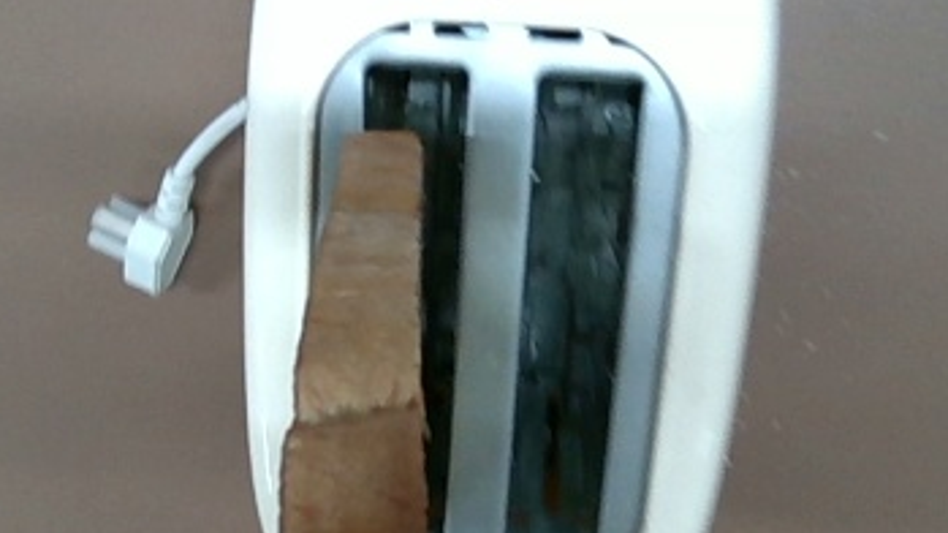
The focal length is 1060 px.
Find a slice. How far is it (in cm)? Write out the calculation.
Pixel: (354, 420)
Endpoints: (295, 418), (426, 421)
Size in pixels = √((426 − 295)² + (421 − 418)²) = 131 px
Real size ≈ 1.8 cm
Distance = focal length × real size ÷ size in pixels = 1060 × 1.8 ÷ 131 = 14.6 cm
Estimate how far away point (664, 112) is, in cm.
24.5
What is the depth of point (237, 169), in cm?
42.5
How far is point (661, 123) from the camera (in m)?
0.25
